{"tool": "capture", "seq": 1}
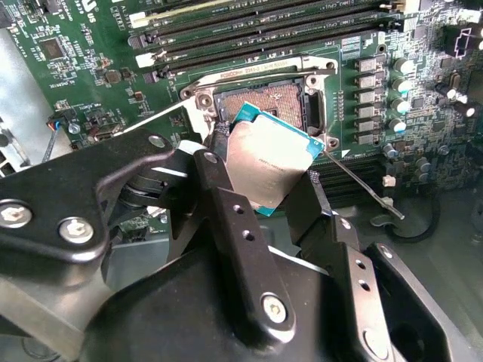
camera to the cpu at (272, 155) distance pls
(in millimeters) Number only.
145
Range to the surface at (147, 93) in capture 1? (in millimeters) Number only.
200
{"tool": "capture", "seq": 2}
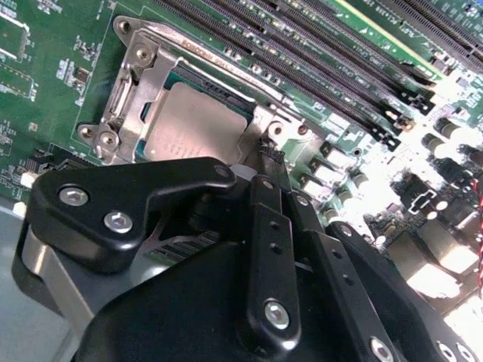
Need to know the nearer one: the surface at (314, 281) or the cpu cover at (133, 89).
surface at (314, 281)
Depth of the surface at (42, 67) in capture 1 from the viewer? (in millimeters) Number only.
191
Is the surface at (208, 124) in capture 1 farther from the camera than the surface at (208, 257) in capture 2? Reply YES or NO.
YES
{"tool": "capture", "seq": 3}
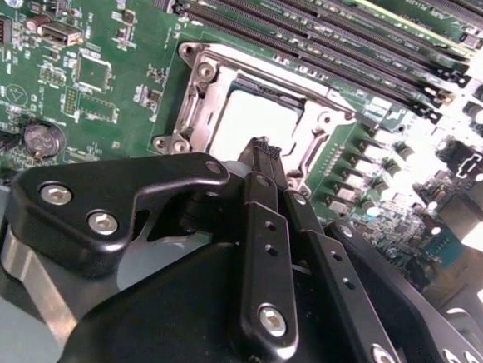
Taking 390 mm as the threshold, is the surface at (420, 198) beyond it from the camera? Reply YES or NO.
NO
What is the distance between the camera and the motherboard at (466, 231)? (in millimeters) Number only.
195
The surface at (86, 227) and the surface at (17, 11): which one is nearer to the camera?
surface at (86, 227)
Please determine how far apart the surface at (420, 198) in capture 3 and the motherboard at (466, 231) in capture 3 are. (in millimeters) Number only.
30
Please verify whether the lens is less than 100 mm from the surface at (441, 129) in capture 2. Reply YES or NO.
NO
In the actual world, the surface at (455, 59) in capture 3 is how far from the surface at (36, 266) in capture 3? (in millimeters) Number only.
192
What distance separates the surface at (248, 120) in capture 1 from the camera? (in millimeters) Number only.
137
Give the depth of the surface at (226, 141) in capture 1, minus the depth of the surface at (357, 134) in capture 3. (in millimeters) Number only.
-61
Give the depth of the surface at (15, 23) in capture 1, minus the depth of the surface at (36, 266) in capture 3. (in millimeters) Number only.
109
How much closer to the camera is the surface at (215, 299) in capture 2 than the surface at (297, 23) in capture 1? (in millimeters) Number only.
105
